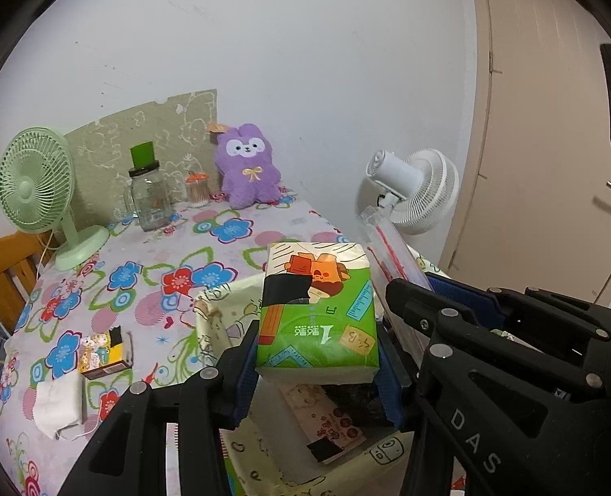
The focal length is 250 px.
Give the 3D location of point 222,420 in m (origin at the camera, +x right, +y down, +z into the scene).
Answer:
(-0.027, 0.053, 0.060)

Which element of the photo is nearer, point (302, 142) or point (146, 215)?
point (146, 215)

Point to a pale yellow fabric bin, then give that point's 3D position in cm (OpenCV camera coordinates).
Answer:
[216,303], at (-6.7, 4.1, 17.3)

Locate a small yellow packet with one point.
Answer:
(105,354)

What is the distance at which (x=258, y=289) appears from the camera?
186 mm

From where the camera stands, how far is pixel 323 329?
9.8 cm

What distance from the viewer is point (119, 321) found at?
258mm

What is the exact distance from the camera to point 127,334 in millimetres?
242

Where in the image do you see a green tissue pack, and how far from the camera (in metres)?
[319, 309], 0.105 metres

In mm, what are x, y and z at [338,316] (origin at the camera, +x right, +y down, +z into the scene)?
(14, 29, 103)

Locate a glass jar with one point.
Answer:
(149, 196)

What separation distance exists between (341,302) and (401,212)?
665mm

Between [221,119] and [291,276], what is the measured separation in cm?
58.1

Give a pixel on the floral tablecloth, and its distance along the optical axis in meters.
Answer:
(159, 259), 0.376 meters

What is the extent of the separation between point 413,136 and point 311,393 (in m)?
0.920

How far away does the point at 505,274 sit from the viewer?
85.0 cm

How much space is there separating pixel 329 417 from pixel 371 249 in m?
0.134

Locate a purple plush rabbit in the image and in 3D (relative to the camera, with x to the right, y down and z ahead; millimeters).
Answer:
(248, 166), at (-125, -178, 513)

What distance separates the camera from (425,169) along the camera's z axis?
0.652 metres

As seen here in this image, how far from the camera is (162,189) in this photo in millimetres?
451

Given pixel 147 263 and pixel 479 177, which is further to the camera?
pixel 479 177

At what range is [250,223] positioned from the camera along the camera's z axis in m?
0.471

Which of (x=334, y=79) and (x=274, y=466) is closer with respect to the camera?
(x=274, y=466)
